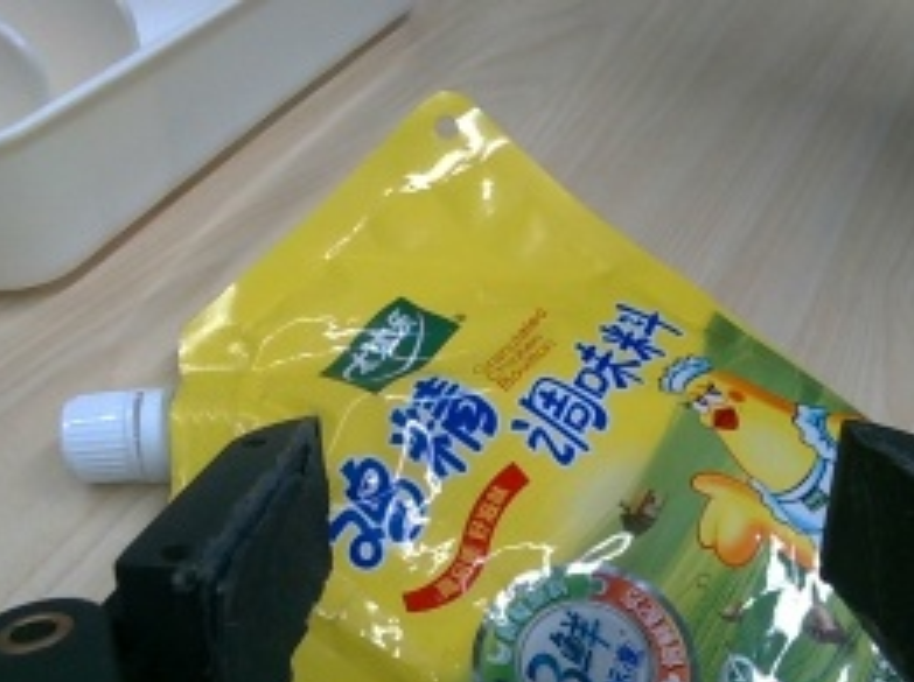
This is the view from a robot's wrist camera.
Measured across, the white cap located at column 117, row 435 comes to 21 mm.
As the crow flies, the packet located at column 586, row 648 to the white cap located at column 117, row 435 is 107 mm.
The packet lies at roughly 148 mm from the camera.
